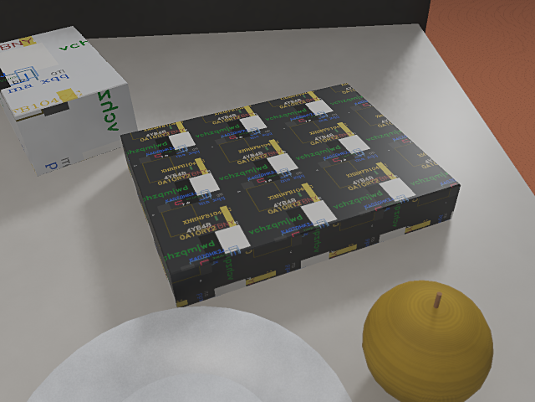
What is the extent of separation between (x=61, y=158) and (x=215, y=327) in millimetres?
242

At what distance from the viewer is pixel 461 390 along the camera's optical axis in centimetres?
26.6

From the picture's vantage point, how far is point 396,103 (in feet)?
1.818

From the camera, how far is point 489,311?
13.73 inches

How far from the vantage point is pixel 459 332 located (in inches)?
10.44

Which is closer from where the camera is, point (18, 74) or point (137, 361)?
point (137, 361)

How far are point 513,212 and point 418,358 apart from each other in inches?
8.31

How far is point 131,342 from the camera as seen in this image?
322 mm

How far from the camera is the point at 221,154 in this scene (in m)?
0.431

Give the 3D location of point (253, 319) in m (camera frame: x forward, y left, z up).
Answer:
(0.330, 0.009, -0.074)

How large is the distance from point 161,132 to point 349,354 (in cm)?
24.7

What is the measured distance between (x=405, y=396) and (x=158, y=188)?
0.226 metres

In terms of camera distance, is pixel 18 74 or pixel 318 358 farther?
pixel 18 74

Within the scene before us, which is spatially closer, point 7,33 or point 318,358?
point 318,358

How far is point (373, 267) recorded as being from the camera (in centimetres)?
38.1

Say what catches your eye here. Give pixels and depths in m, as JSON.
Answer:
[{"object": "box", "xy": [279, 188], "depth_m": 0.395}]

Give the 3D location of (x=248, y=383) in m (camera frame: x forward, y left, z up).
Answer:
(0.308, 0.011, -0.106)

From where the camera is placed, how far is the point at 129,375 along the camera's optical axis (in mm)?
311
